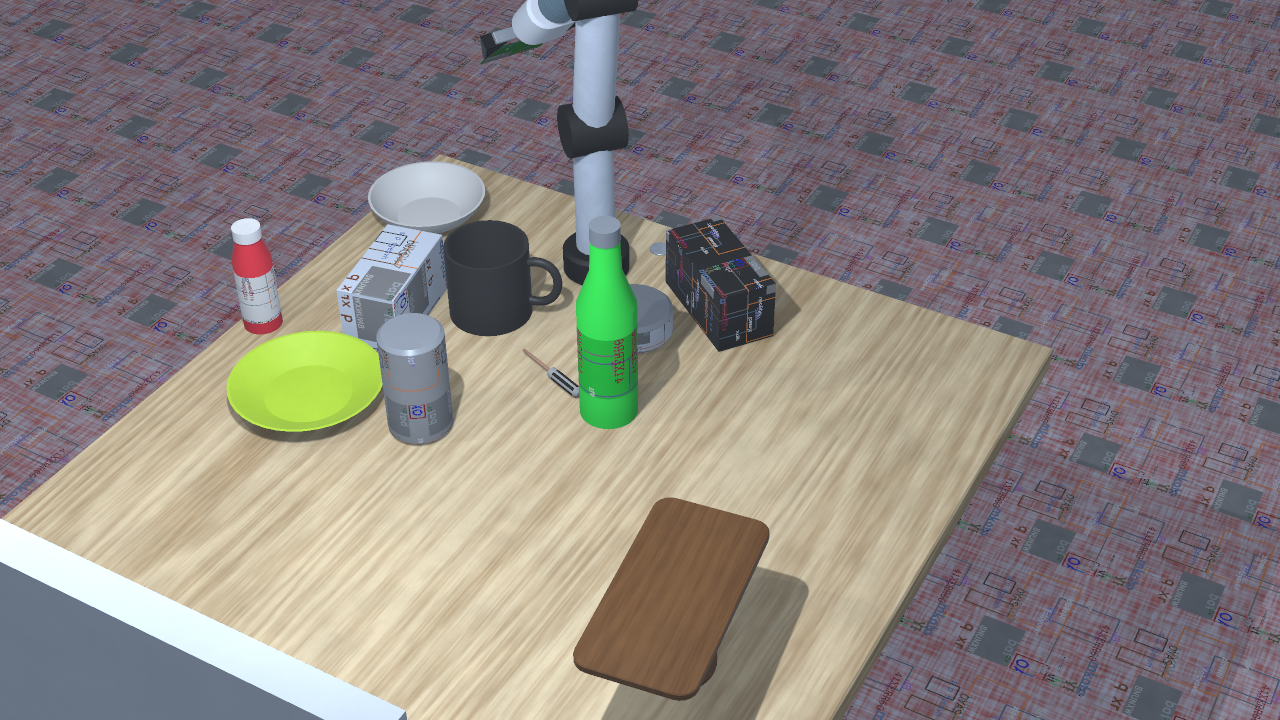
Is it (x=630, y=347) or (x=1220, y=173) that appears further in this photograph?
(x=1220, y=173)

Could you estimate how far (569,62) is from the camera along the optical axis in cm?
360.8

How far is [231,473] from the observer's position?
1678 mm

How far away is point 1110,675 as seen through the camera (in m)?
2.314

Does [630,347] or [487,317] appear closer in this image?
[630,347]

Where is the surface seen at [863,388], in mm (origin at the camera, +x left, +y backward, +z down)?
(-233, -1772, 30)

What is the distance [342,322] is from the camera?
1813mm

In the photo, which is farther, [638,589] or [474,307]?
[474,307]

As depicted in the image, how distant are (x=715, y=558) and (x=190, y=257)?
1.870 meters

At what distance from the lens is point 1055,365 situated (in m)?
2.823

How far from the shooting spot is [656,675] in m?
1.361

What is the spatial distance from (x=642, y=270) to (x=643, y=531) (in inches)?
20.23

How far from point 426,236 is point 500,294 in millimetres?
117

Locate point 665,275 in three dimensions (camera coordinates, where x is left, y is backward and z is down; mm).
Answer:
(-29, -1926, -96)

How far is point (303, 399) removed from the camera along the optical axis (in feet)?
5.767

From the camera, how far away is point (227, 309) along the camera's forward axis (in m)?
2.954

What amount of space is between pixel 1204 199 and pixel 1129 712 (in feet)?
4.188
